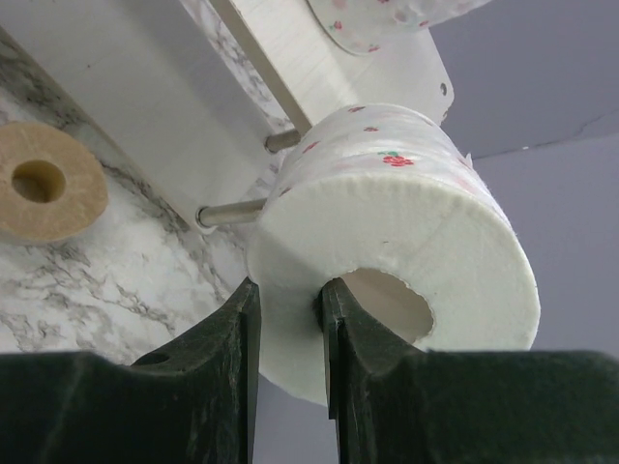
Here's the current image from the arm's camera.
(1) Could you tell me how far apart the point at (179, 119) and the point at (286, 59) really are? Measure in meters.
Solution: around 0.294 meters
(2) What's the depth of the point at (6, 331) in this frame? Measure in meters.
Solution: around 0.409 meters
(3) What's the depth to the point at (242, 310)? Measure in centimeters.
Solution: around 10.2 centimeters
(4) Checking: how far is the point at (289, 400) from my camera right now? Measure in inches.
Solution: around 22.6 inches
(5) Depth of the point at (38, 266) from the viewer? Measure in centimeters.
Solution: around 43.0 centimeters
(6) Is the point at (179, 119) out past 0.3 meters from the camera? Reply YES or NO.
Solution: YES
